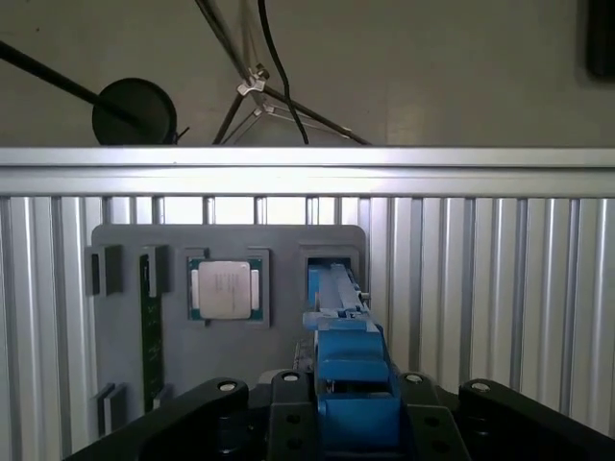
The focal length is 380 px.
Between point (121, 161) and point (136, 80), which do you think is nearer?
point (121, 161)

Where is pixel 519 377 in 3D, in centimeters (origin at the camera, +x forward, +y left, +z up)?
(29.3, -16.5, -11.4)

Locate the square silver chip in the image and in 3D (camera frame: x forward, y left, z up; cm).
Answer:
(229,289), at (26.9, 5.7, -4.1)

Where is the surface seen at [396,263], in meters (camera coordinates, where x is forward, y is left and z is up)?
(0.289, -0.067, -0.024)

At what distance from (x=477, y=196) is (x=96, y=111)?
1.107 m

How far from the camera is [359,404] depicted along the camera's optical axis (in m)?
0.092

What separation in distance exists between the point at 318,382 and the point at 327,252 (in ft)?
0.505

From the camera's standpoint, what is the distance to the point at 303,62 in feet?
3.529

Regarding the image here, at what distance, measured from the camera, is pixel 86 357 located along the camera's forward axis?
0.970 ft

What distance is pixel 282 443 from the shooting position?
0.245 ft

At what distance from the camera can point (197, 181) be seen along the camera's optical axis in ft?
0.939

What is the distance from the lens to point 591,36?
3.475 ft

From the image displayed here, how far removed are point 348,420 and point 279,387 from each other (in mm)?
19

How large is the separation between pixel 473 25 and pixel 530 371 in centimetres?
109.4

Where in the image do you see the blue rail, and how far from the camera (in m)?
(338, 322), 0.121 m

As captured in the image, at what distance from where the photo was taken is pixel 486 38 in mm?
1075

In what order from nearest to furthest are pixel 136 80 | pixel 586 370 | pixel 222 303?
1. pixel 222 303
2. pixel 586 370
3. pixel 136 80

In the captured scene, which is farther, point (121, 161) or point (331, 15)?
point (331, 15)

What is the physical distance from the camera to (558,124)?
1087 mm
